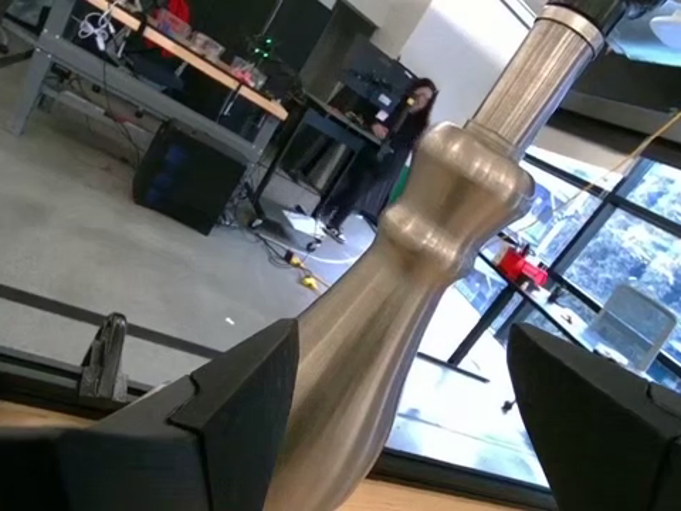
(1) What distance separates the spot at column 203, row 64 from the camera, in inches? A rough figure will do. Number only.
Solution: 98
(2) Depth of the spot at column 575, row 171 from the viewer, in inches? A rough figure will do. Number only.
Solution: 168
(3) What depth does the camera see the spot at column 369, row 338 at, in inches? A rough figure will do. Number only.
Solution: 6
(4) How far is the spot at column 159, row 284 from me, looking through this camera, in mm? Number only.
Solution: 2018
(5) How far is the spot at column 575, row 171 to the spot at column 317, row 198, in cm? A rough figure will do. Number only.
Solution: 247
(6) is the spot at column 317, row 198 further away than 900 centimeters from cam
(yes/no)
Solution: no
